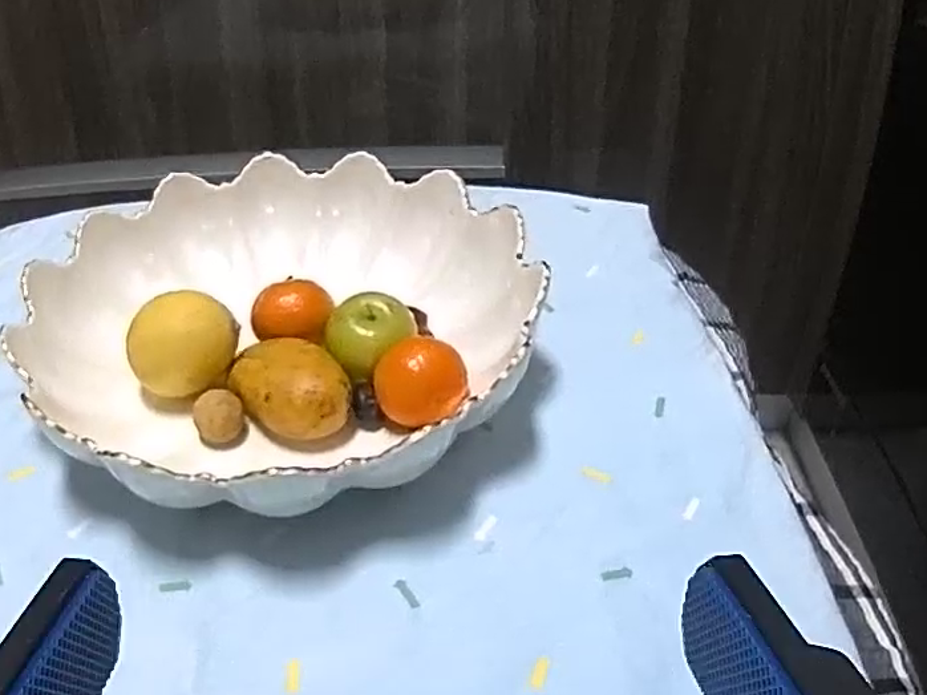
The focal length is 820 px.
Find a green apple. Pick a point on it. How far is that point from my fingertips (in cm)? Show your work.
Where the fingertips would meet: pixel (406, 568), depth: about 12.9 cm
Green apple: pixel (368, 332), depth: about 41.0 cm
Forward = object depth - fingertip depth = 41.0 - 12.9 = 28.1 cm
Right of the fingertips: about -1.7 cm
Down from the fingertips: about -4.1 cm
Straight-line distance = sqrt(forward^2 + right^2 + down^2) = sqrt(28.1^2 + (-1.7)^2 + (-4.1)^2) = 28.4 cm
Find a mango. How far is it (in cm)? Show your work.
Location: (291, 392)
Edge pixels: (251, 349), (340, 438)
Size in pixels = sqrt((340 - 251)^2 + (438 - 349)^2) = 126 px
Real size: about 6.5 cm
Depth = focal length * real size / size in pixels = 820 * 6.5 / 126 = 42.3 cm
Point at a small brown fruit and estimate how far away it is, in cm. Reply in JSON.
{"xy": [221, 420], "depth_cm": 39.4}
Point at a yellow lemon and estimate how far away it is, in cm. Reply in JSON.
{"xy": [182, 343], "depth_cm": 40.3}
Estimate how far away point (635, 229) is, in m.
0.55
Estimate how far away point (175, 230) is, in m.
0.51
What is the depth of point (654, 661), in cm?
29.8
